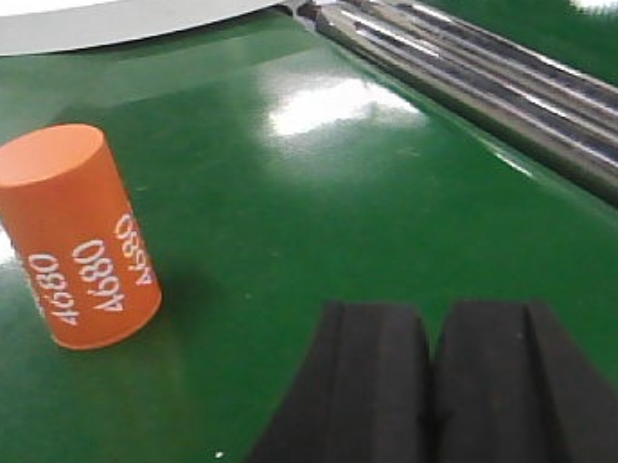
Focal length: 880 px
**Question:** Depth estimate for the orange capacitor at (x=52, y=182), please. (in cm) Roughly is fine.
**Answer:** 31

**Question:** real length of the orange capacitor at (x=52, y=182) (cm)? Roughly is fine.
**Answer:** 9

